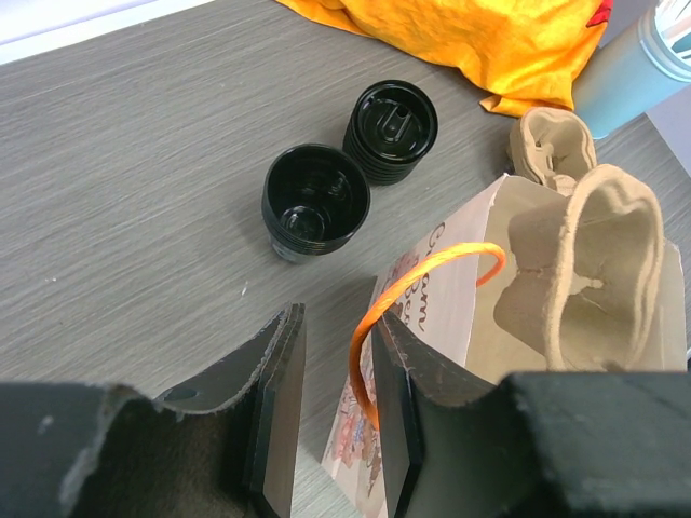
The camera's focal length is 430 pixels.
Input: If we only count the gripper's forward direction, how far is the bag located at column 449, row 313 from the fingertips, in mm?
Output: 36 mm ahead.
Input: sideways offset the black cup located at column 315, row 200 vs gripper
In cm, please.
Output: Around 2.5 cm left.
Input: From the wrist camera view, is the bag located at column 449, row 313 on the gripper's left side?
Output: No.
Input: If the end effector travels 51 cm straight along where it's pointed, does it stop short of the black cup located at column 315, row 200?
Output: No.
